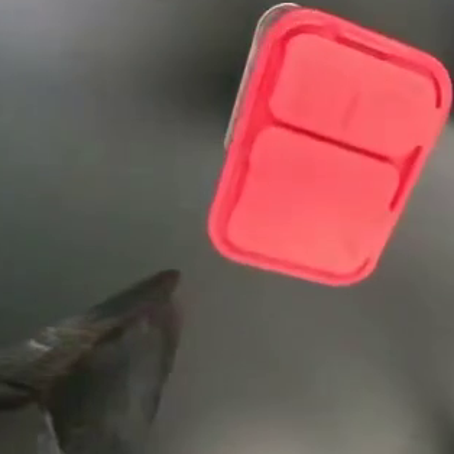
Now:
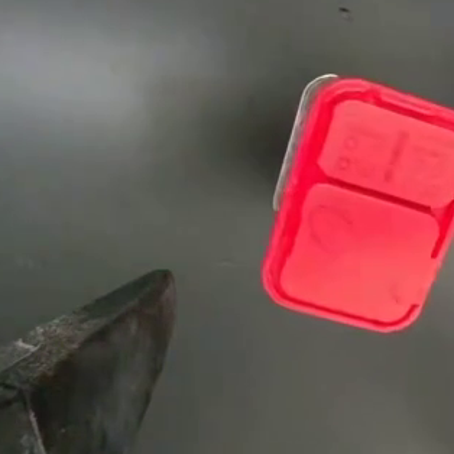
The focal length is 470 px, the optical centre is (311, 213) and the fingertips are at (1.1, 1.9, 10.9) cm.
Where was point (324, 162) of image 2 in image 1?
[276, 105]
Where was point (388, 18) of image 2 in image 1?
out of view
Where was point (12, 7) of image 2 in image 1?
out of view
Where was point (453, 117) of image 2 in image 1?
[418, 58]
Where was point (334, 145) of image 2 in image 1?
[288, 85]
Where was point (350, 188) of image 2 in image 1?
[304, 135]
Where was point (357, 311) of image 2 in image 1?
[310, 264]
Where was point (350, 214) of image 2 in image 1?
[304, 162]
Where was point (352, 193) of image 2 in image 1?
[306, 139]
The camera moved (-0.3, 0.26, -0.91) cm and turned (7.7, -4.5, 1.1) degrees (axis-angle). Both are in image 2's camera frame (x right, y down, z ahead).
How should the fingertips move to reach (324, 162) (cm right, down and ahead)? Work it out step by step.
In image 1: (276, 105)
Lens distortion: small
Corrected for the turn = (276, 105) rotated by (-7.7, 4.5, -1.1) degrees = (312, 170)
Parallax in x = 312 - 324 = -12 px
Pixels from centre = 312 - 311 = 1 px
Depth = (focal length * move right - pixels from centre * move ahead) / parallax = (470 * (-0.3) - 1 * (-0.91)) / (-12) = (-141 - (-0.91)) / (-12) = -140.09 / (-12) = 11.7 cm
Right of the camera = (x - centre x) * depth / focal length = (324 - 311) * 11.7 / 470 = 0.3 cm
Down from the camera = (y - centre y) * depth / focal length = (162 - 213) * 11.7 / 470 = -1.3 cm
From the fingertips = (right, down, depth) - fingertips = (0.3, -1.3, 11.7) - (1.1, 1.9, 10.9) = (-0.8, -3.2, 0.8) cm
Between the fingers? no
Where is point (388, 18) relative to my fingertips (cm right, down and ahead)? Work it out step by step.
In image 1: out of view, so can't triangulate
Estimated depth: about 18.3 cm
Right of the camera = (x - centre x) * depth / focal length = (388 - 311) * 18.3 / 470 = 3.0 cm
Down from the camera = (y - centre y) * depth / focal length = (18 - 213) * 18.3 / 470 = -7.6 cm
From the fingertips = (right, down, depth) - fingertips = (3.0, -7.6, 18.3) - (1.1, 1.9, 10.9) = (1.9, -9.5, 7.4) cm
Between the fingers? no
